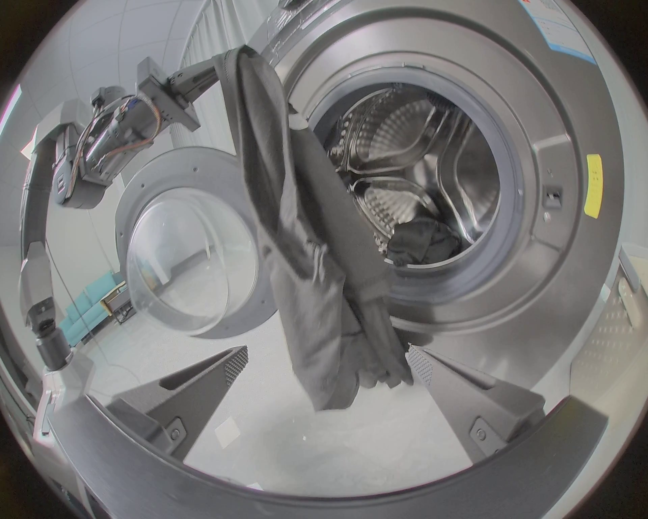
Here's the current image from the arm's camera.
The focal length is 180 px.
Not the pixel distance, the real one: how far is pixel [211, 184] from pixel [458, 207]?
a) 196.9 in
b) 21.5 in
c) 94.1 in
d) 44.9 in
b) 21.5 in

For this image, is pixel [439, 329] less than 7 in away from the camera?
a) No
b) Yes
a) No

Can you tell how far pixel [243, 303] is from the camera?
a) 87.3 in
b) 14.2 in
c) 47.7 in
d) 26.0 in
b) 14.2 in

How far into the scene is pixel [211, 184], counting from the camera?
a) 6.0 in
b) 10.9 in
b) 10.9 in

